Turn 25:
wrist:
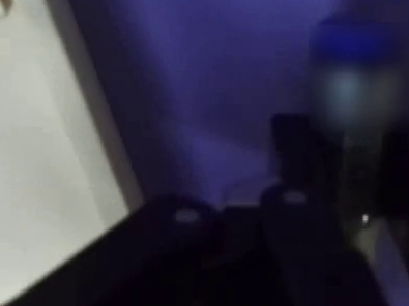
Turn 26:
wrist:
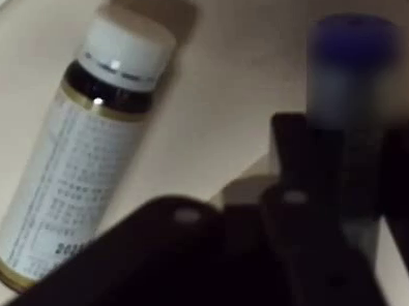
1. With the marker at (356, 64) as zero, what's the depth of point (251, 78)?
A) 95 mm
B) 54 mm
B
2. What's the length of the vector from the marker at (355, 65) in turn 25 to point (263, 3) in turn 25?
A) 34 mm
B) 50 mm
A
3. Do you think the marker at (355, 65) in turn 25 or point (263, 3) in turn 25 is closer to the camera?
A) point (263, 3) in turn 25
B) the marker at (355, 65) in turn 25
B
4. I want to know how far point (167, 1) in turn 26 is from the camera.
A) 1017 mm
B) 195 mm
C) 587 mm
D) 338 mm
B
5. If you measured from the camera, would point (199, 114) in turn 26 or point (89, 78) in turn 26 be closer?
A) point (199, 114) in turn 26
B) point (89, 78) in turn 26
B
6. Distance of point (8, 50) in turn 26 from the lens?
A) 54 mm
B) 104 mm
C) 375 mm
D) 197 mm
D
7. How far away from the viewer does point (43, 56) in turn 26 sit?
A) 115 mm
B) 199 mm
B
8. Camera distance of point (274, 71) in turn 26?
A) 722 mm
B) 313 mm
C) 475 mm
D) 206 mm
D
